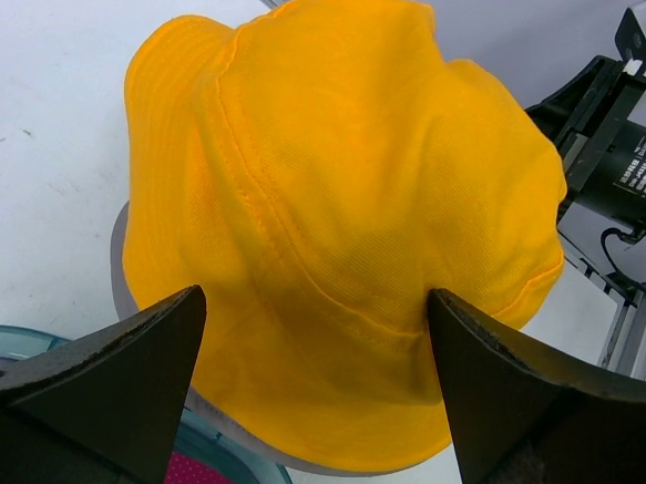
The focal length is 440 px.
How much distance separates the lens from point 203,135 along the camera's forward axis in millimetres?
137

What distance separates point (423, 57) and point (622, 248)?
47.2 centimetres

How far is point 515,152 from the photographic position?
0.14 metres

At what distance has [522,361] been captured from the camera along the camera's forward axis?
8.2 centimetres

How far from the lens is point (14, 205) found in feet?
1.05

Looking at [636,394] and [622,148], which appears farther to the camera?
[622,148]

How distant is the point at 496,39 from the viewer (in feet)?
1.35

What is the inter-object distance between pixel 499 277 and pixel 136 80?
0.18 metres

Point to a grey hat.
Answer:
(118, 265)

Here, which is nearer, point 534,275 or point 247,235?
point 247,235

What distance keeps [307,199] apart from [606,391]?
0.08m

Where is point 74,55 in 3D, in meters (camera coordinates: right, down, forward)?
(-0.210, -0.157, 0.370)

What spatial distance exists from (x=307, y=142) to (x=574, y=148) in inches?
7.19

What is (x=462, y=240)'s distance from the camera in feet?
0.44

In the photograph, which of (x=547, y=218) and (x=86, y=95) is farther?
(x=86, y=95)

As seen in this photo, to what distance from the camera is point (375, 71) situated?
0.14 metres

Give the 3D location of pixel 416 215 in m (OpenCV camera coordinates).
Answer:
(0.027, -0.008, 0.128)

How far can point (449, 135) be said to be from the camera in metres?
0.13
